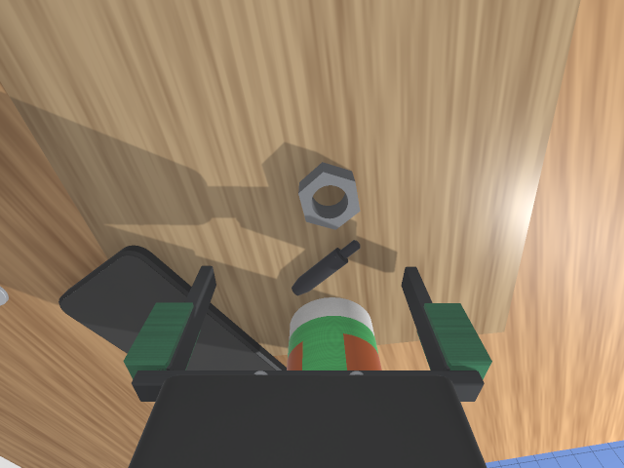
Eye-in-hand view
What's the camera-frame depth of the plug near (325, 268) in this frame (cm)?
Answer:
16.8 centimetres
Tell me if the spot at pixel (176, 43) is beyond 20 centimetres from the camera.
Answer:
no
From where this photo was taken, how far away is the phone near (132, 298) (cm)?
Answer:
18.0 centimetres
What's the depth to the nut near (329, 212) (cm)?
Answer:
15.3 centimetres
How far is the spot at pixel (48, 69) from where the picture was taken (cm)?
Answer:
12.7 centimetres
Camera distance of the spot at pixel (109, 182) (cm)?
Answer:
15.3 centimetres
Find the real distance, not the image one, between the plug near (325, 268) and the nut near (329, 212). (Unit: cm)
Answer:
3.3 centimetres
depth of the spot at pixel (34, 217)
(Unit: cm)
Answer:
16.4 centimetres
